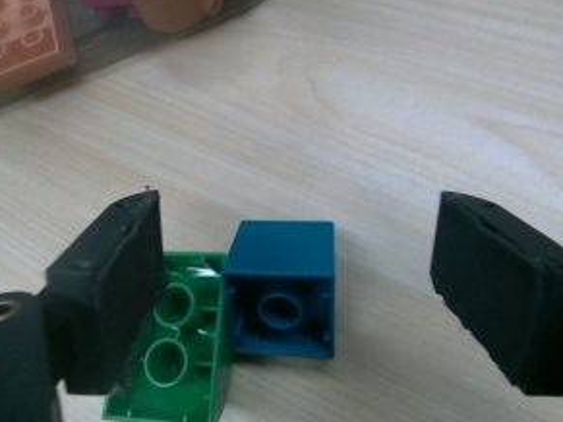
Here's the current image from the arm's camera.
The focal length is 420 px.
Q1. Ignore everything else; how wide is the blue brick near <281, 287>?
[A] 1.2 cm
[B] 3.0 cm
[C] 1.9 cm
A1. B

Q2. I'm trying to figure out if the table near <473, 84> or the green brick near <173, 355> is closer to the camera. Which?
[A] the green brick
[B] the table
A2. A

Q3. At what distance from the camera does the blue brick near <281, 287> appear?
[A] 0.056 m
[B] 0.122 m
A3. B

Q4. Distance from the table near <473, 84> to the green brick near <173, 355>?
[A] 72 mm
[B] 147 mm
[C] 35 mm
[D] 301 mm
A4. B

